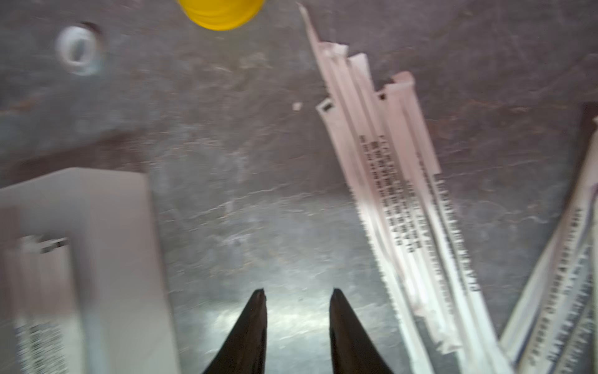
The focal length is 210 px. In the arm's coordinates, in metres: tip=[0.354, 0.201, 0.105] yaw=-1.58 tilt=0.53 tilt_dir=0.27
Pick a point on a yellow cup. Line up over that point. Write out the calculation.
Yellow cup: pixel (216, 14)
Spot straight below the gripper: (313, 249)
Error right in the picture ≈ -0.088 m
Error up in the picture ≈ 0.196 m
Picture right, in the arm's axes = (cos(yaw), sin(yaw)) = (cos(-1.58), sin(-1.58)) = (-0.009, -1.000)
Picture up, in the arm's axes = (-sin(yaw), cos(yaw)) = (1.000, -0.009)
Move = error right × picture right + error up × picture up = -0.088 × (-0.009, -1.000) + 0.196 × (1.000, -0.009) = (0.197, 0.086) m
Target = tip + move = (0.354, 0.201) + (0.197, 0.086) = (0.551, 0.287) m
Length of the move = √(0.197² + 0.086²) = 0.215 m
Lined up before moving (within 0.02 m)? 0.215 ≥ 0.02, so no
